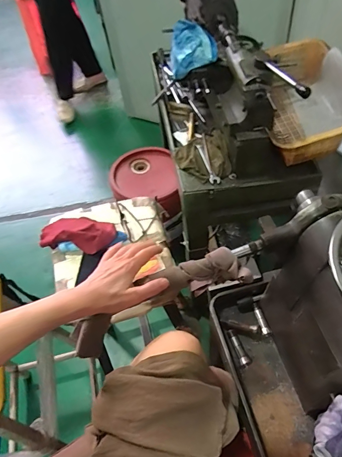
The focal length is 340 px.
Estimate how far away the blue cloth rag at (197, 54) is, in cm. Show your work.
Edges: (181, 19), (181, 79)
Physical span ~ 14.7 cm
Span in the image = 79 - 19 = 60 px
Distance = focal length * physical span / span in the image = 340 * 14.7 / 60 = 83.3 cm
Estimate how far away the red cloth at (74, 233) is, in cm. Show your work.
Edges: (42, 228), (114, 239)
Physical span ~ 16.2 cm
Span in the image = sqrt((114 - 42)**2 + (239 - 228)**2) = 73 px
Distance = focal length * physical span / span in the image = 340 * 16.2 / 73 = 75.5 cm
